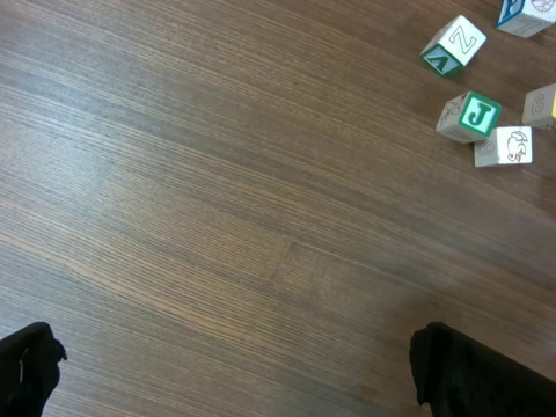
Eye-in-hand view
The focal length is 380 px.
Compared with the fingertips, the pale cube @ (x=460, y=39) sits off to the side by 180 mm to the right.
For the arm to point straight at the pale cube @ (x=460, y=39), its up/down shift in the gripper's own frame is 63 mm up.
The along-axis distance from the fingertips to the pale cube @ (x=460, y=39) works out to 265 mm.
